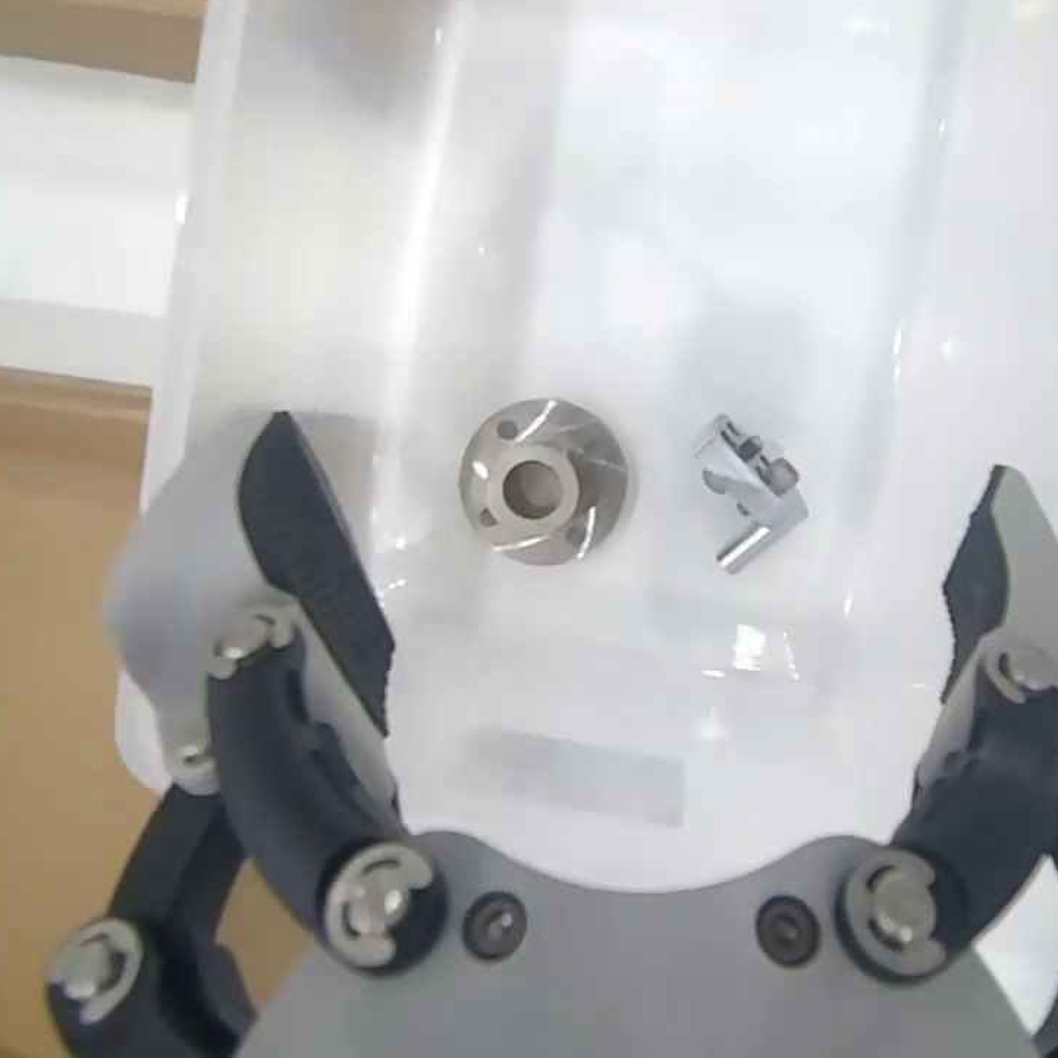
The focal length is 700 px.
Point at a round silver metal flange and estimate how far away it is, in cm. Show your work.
Position in the image: (543, 476)
Endpoints: (460, 482), (627, 482)
Span in pixels = 627 − 460 = 167 px
Real span ≈ 5.6 cm
Distance = focal length × real span / span in pixels = 700 × 5.6 / 167 = 23.5 cm
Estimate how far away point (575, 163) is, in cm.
23.7
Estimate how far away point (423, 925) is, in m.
0.060
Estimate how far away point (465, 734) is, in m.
0.249
